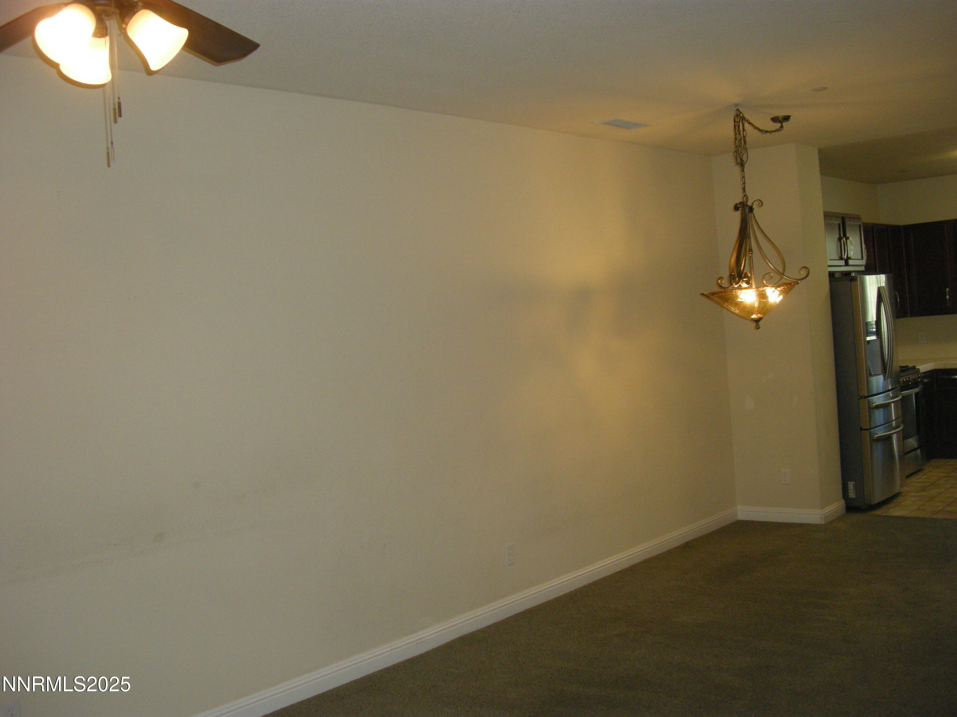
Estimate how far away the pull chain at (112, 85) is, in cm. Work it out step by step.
Edge pixels: (108, 17), (113, 161)
True size ≈ 30.9 cm
Size in the image = √((113 - 108)² + (161 - 17)²) = 144 px
Focal length ≈ 1020 px
Depth = focal length × true size / size in the image = 1020 × 30.9 / 144 = 218.9 cm
